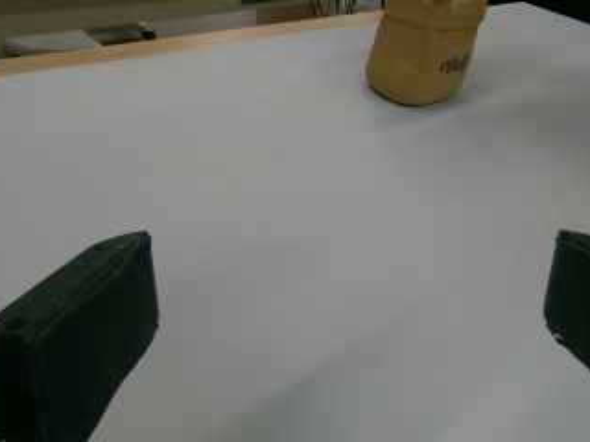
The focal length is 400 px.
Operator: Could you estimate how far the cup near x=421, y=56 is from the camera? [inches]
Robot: 11.4 in
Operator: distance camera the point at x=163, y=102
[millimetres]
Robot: 303 mm
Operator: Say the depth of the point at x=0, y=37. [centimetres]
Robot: 112.1 cm
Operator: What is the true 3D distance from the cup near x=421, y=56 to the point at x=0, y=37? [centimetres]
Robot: 128.4 cm
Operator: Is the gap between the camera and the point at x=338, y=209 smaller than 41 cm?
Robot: yes
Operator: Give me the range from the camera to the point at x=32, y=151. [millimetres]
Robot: 247 mm
